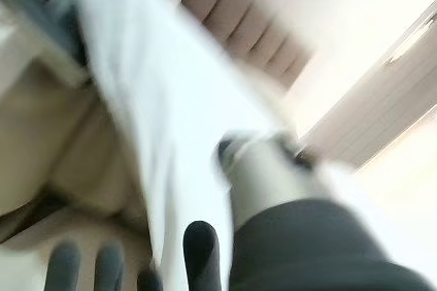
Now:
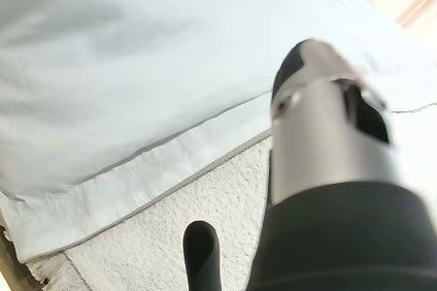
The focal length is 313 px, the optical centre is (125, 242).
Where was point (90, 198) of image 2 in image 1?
out of view
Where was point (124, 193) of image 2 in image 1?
out of view
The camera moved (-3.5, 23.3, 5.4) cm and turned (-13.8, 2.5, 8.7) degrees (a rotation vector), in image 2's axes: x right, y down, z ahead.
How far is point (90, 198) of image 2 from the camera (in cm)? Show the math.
Same point in image 1: out of view, so can't triangulate
Depth ≈ 29.5 cm
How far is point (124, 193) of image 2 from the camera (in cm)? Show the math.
Same point in image 1: out of view, so can't triangulate
Depth ≈ 29.5 cm
